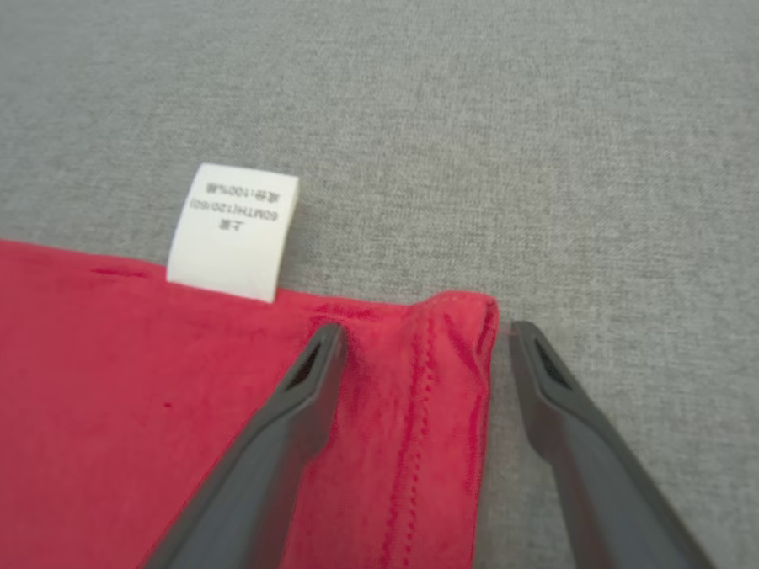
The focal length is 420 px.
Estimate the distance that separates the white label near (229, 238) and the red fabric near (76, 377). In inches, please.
2.0 inches

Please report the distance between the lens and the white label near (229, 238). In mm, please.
102 millimeters

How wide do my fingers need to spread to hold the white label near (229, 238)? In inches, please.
1.1 inches

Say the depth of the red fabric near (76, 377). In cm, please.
10.0 centimeters

